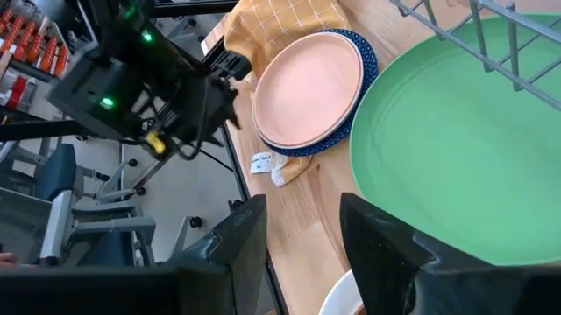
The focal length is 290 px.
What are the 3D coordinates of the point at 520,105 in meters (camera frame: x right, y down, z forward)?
(0.245, -0.052, 0.288)

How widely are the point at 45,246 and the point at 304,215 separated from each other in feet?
2.974

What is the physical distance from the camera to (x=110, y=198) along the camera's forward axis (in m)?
2.103

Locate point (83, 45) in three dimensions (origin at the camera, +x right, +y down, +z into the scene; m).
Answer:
(-0.186, -0.106, 0.269)

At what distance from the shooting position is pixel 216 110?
327mm

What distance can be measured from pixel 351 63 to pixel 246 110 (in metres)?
0.237

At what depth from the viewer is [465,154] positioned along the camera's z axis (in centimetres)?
30.4

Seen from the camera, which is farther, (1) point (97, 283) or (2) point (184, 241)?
(2) point (184, 241)

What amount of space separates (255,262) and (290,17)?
478 mm

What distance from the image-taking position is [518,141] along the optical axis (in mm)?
279

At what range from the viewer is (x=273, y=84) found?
1.622ft

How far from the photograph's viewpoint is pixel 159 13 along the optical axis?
0.554m

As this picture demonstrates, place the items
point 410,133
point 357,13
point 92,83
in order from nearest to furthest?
1. point 92,83
2. point 410,133
3. point 357,13

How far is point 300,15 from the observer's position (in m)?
0.472

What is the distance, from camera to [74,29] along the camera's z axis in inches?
10.61

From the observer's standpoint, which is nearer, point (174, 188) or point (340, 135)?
point (340, 135)

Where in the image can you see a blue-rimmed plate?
[365,77]

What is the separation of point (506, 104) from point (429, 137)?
78 millimetres
